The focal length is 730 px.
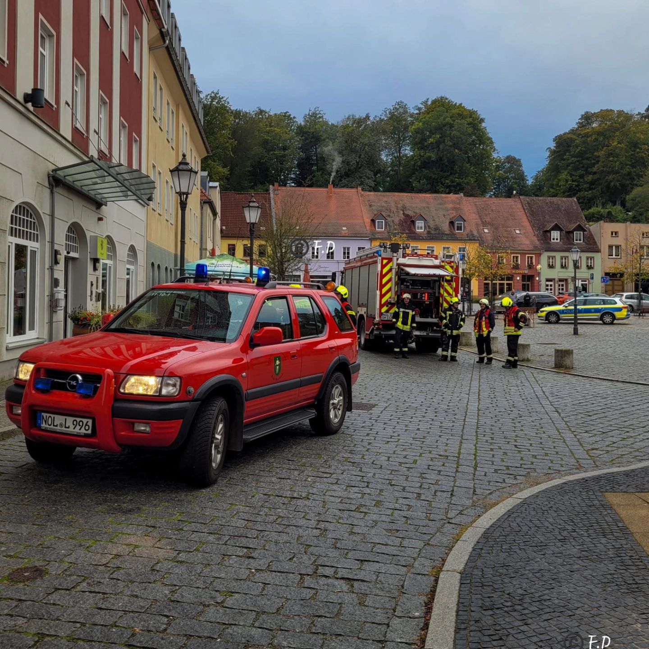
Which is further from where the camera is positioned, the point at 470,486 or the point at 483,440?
the point at 483,440

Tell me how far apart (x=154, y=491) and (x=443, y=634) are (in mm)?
3098

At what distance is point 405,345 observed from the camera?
830 inches

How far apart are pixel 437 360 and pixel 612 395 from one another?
7646 mm

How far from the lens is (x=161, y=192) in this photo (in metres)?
29.5

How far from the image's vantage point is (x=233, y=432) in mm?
6520

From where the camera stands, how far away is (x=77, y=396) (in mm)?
5660

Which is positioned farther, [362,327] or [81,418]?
[362,327]

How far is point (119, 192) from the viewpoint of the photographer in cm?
1805

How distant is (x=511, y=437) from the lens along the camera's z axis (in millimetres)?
9227

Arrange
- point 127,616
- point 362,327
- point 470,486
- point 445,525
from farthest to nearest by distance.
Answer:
1. point 362,327
2. point 470,486
3. point 445,525
4. point 127,616

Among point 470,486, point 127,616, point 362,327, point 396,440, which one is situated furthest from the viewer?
point 362,327

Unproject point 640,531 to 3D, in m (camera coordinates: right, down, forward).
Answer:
(2.27, 1.49, 5.28)

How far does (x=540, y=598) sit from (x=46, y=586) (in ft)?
8.89

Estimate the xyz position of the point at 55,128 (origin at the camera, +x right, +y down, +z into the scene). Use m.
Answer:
(-5.45, -3.96, 14.86)

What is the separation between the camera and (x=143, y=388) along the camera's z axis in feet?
18.5

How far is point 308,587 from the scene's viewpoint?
4191 millimetres

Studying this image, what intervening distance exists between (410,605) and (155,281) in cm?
2613

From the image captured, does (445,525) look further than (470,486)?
No

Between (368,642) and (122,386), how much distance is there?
292 cm

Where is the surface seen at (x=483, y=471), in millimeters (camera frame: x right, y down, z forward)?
(1596, 1470, 7355)

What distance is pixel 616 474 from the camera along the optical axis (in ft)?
23.4

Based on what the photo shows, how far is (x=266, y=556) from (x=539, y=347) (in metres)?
22.1
